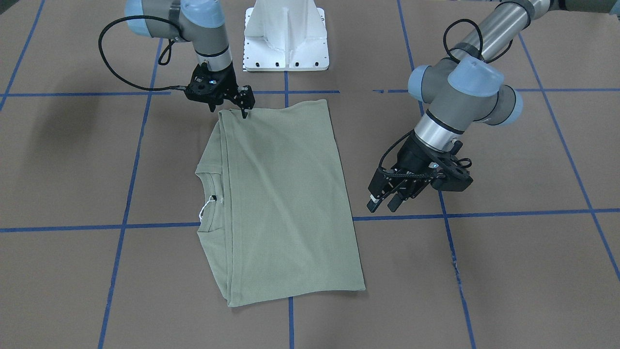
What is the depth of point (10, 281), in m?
0.748
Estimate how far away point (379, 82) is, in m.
1.023
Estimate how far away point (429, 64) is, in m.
1.071
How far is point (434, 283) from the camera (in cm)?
78.4
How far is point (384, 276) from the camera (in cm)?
78.7
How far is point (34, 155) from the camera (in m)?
0.878
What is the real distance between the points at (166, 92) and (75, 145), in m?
0.275
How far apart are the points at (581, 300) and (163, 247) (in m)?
0.988
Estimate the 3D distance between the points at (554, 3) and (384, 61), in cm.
44.7
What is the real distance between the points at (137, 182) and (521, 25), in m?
0.973
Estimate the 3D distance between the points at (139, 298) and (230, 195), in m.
0.304
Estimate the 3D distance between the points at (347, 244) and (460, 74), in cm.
44.9
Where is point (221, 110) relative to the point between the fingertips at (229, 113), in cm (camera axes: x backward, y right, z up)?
-2.0, -2.8, 1.2
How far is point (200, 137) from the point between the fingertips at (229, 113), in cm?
10.5
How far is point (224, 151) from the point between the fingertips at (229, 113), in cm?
10.5
